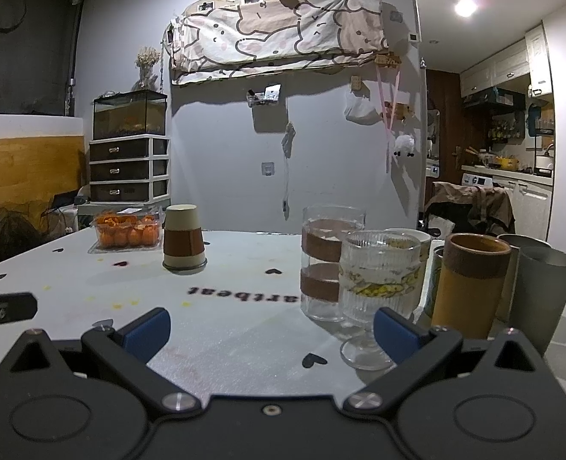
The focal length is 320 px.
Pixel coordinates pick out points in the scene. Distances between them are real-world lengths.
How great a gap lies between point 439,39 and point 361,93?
1701 mm

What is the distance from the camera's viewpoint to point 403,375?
65 millimetres

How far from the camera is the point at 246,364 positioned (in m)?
0.293

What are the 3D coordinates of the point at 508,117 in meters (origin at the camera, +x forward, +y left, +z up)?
(2.586, -2.396, 1.188)

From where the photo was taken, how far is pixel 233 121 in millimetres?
1339

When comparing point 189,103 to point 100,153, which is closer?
point 100,153

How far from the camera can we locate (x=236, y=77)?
4.112 feet

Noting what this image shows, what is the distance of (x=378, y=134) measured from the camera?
1.261 meters

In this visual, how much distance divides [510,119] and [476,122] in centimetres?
51.7

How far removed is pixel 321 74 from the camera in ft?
4.062

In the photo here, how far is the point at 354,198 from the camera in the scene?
134.0cm

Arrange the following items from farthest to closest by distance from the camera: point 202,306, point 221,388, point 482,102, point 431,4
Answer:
1. point 482,102
2. point 431,4
3. point 202,306
4. point 221,388

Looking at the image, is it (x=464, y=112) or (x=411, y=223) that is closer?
(x=411, y=223)

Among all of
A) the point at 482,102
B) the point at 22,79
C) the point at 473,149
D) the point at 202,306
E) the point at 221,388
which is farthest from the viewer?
the point at 473,149

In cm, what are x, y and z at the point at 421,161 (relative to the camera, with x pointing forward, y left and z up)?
(125.7, -59.7, 29.3)

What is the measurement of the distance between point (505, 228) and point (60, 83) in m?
2.381

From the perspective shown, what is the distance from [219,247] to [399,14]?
1.276 meters

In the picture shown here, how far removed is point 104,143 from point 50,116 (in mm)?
412

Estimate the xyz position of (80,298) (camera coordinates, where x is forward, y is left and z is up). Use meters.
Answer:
(0.400, 0.304, -0.103)

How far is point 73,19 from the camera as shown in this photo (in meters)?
1.261

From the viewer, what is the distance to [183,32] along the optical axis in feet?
4.046

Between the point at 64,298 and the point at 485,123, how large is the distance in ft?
13.111

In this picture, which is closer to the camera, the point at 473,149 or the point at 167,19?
the point at 167,19
